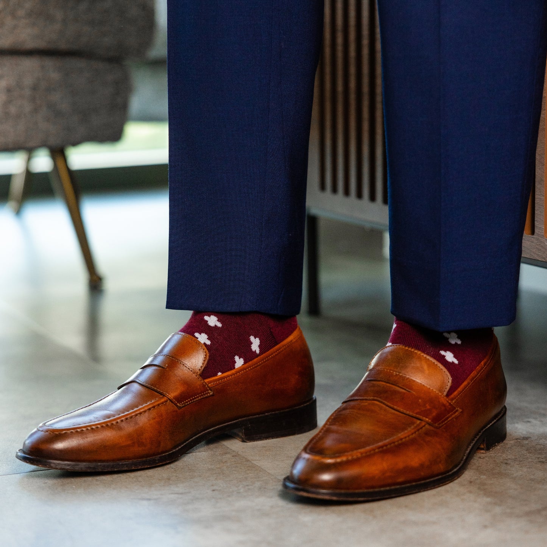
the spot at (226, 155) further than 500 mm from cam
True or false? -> True.
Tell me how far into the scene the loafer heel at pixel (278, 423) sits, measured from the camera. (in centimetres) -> 114.1 cm.
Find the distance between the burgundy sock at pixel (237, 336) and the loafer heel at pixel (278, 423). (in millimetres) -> 91 mm.
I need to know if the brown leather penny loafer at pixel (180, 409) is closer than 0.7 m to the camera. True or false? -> False.
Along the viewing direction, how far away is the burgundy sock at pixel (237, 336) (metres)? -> 1.116 m.
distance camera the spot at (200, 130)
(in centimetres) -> 109.4 cm.
